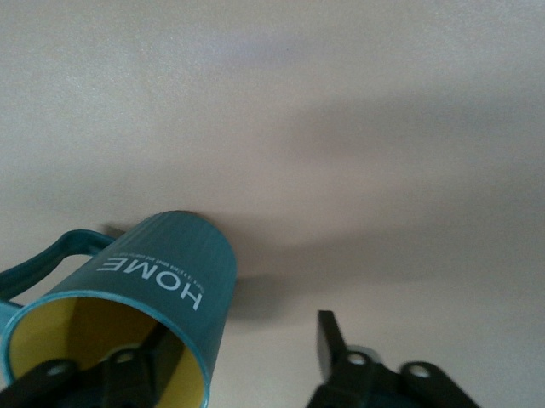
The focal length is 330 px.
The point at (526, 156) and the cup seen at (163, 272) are 20.8cm apart.
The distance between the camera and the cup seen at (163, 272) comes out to 13.8cm.
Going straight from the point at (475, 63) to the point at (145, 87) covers 18.2cm.
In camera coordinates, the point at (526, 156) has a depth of 19.0cm.
